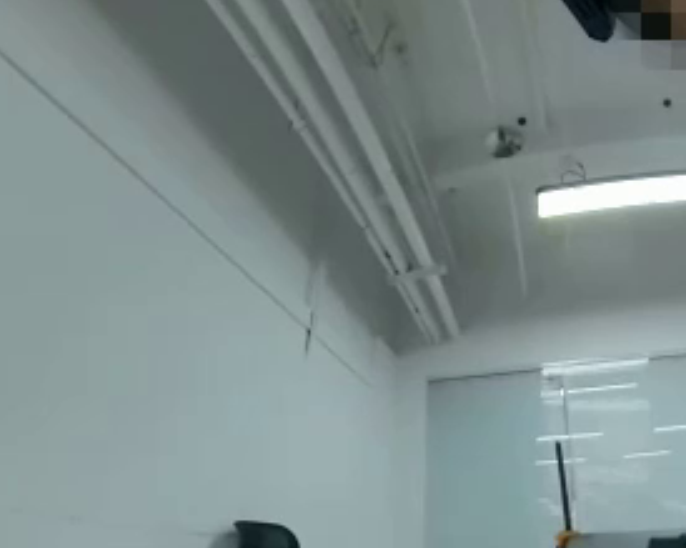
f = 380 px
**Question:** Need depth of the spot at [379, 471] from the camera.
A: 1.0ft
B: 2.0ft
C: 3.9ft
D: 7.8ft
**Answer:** D: 7.8ft

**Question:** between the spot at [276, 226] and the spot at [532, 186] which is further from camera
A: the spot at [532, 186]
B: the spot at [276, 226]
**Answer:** A: the spot at [532, 186]

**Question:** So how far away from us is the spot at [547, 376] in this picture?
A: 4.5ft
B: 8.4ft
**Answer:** B: 8.4ft

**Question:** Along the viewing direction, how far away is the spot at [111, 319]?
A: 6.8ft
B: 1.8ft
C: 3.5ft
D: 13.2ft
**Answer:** C: 3.5ft

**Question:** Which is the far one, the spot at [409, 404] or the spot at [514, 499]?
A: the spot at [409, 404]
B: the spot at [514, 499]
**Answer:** A: the spot at [409, 404]

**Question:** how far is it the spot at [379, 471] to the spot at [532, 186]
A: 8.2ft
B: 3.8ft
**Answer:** A: 8.2ft

